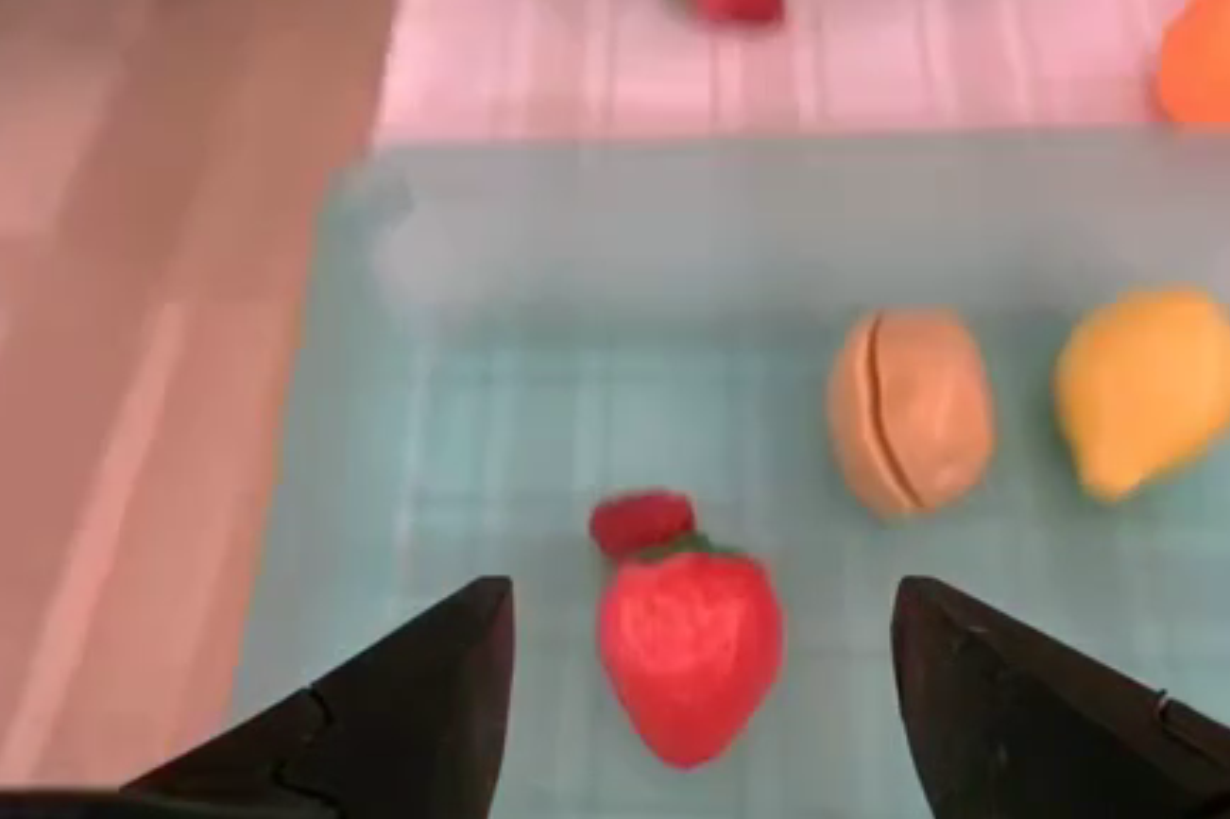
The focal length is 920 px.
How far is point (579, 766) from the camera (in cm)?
22.4
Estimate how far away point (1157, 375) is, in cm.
21.9
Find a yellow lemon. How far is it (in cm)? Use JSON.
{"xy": [1149, 389], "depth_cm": 21.9}
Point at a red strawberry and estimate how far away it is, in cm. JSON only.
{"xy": [687, 647], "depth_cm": 19.2}
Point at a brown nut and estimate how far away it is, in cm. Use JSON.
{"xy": [911, 412], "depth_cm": 22.0}
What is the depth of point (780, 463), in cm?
25.7
